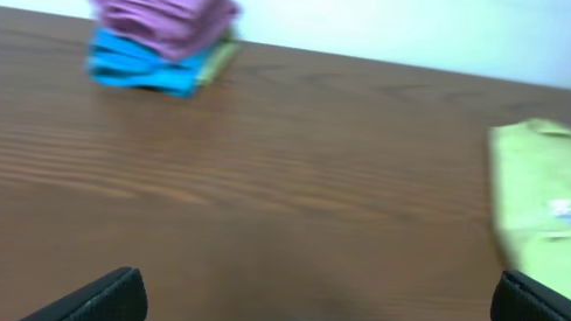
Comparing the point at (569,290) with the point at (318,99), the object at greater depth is the point at (318,99).
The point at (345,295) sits 27.4 cm from the camera.
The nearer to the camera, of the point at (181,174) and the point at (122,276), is the point at (122,276).
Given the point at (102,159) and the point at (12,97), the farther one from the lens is the point at (12,97).
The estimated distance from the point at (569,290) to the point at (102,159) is 41.9 cm.
